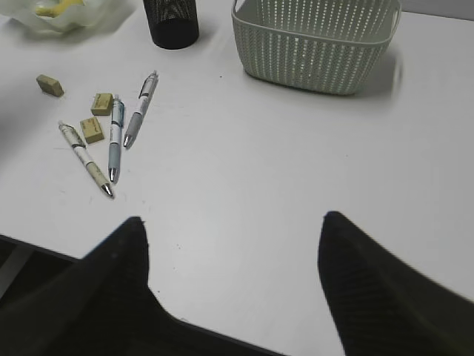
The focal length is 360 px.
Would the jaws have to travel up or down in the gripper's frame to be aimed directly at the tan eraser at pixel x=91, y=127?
down
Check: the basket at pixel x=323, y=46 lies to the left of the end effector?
nope
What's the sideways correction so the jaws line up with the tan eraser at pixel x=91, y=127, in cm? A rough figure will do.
left by 17 cm
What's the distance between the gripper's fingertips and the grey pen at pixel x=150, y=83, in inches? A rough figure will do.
17 in
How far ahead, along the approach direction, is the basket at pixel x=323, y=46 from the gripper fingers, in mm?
349 mm
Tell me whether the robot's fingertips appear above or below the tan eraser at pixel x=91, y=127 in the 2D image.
below
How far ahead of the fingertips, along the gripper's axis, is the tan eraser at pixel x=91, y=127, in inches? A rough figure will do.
13 in
